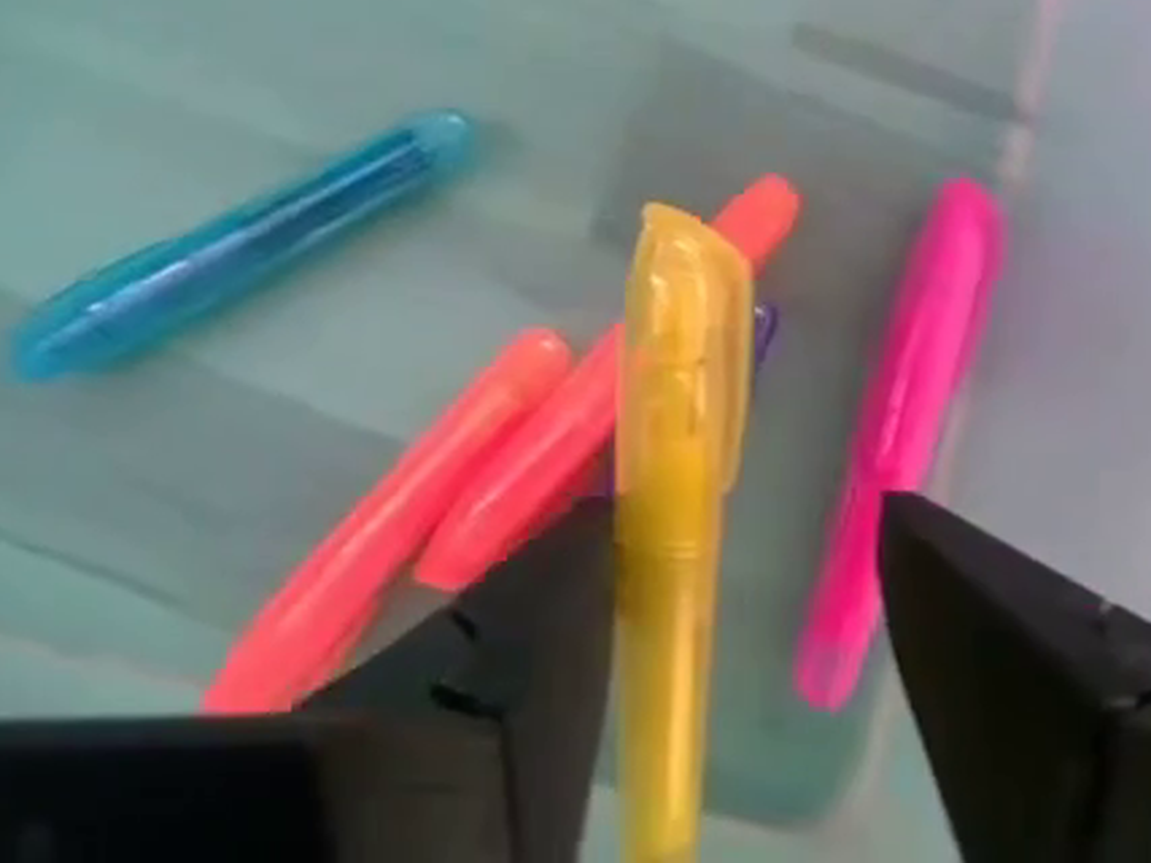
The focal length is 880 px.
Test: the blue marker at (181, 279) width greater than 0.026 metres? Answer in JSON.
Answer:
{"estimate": false}
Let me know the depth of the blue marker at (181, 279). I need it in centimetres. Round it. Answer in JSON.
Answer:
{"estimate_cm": 15}
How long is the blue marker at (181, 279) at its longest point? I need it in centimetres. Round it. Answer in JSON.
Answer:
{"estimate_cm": 9}
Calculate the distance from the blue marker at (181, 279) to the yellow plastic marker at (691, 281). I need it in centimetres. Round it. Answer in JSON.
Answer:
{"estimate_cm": 10}
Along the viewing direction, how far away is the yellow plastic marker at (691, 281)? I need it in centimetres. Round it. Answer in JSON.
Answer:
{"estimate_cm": 10}
